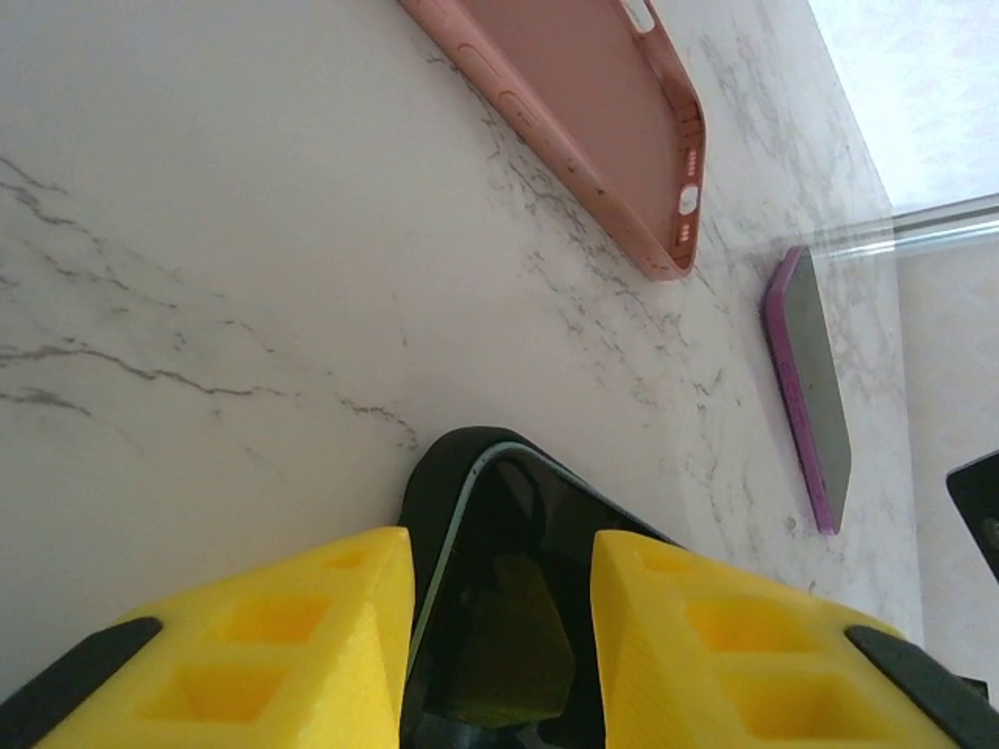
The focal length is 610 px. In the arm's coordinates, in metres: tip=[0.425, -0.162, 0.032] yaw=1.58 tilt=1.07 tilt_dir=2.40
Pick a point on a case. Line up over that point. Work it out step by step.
Case: pixel (430, 476)
Going straight down, the gripper lands at: (450, 556)
Gap right in the picture ≈ 0.000 m
Gap up in the picture ≈ 0.013 m
Picture right, in the arm's axes = (cos(yaw), sin(yaw)) = (cos(1.58), sin(1.58)) = (-0.009, 1.000)
Picture up, in the arm's axes = (-sin(yaw), cos(yaw)) = (-1.000, -0.009)
Move = gap right × picture right + gap up × picture up = 0.000 × (-0.009, 1.000) + 0.013 × (-1.000, -0.009) = (-0.013, 0.000) m
New position = tip + move = (0.425, -0.162) + (-0.013, 0.000) = (0.412, -0.162) m
Distance to move = √((-0.013)² + 0.000²) = 0.013 m
Lined up to begin with (within 0.02 m)? 0.013 < 0.02, so yes
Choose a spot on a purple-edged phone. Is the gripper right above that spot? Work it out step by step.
Purple-edged phone: pixel (812, 383)
Going straight down, the gripper lands at: (450, 556)
Gap right in the picture ≈ 0.252 m
Gap up in the picture ≈ 0.063 m
Picture right, in the arm's axes = (cos(yaw), sin(yaw)) = (cos(1.58), sin(1.58)) = (-0.009, 1.000)
Picture up, in the arm's axes = (-sin(yaw), cos(yaw)) = (-1.000, -0.009)
Move = gap right × picture right + gap up × picture up = 0.252 × (-0.009, 1.000) + 0.063 × (-1.000, -0.009) = (-0.065, 0.251) m
New position = tip + move = (0.425, -0.162) + (-0.065, 0.251) = (0.360, 0.089) m
Distance to move = √((-0.065)² + 0.251²) = 0.259 m
Lined up (within 0.02 m)? 0.259 ≥ 0.02, so no
